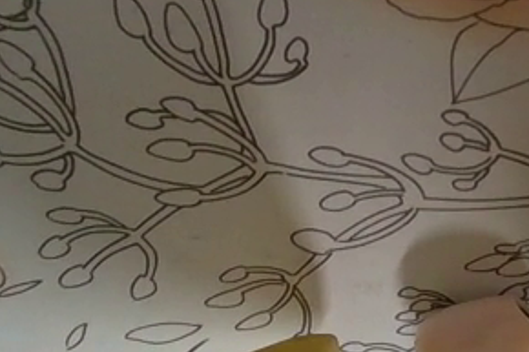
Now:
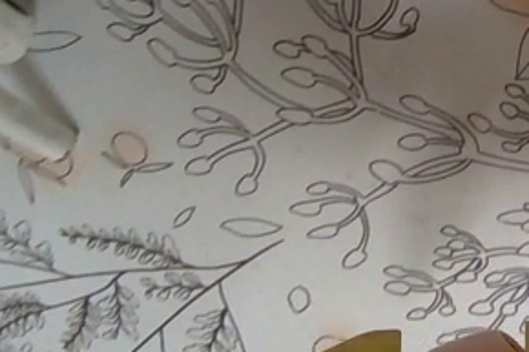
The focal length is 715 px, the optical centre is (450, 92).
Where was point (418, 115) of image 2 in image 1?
[337, 169]
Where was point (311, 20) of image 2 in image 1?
[166, 78]
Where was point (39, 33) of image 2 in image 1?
out of view
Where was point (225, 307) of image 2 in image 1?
out of view
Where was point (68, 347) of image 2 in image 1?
out of view
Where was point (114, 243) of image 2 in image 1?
out of view
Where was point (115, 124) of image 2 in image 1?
out of view
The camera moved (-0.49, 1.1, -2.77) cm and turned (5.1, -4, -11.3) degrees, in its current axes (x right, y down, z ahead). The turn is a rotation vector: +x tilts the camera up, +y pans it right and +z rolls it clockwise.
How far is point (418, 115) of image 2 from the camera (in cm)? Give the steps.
Same point in image 1: (337, 169)
Lens distortion: small
With the camera's turn undone = (337, 169) rotated by (-5.1, 4, 11.3) degrees = (367, 214)
Parallax in y = 214 - 115 = 99 px
Pixels from centre = 214 - 92 = 122 px
Depth = (focal length * move down - pixels from centre * move ahead) / parallax = (715 * 1.1 - 122 * (-2.77)) / 99 = (786.5 - (-337.94)) / 99 = 1124.44 / 99 = 11.4 cm
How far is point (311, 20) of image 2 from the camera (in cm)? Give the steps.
Same point in image 1: (166, 78)
Lens distortion: small
With the camera's turn undone = (166, 78) rotated by (-5.1, 4, 11.3) degrees = (224, 92)
Parallax in x = 224 - 311 = -87 px
Pixels from centre = 224 - 450 = -226 px
Depth = (focal length * move right - pixels from centre * move ahead) / parallax = (715 * (-0.49) - (-226) * (-2.77)) / (-87) = (-350.35 - 626.02) / (-87) = -976.37 / (-87) = 11.2 cm
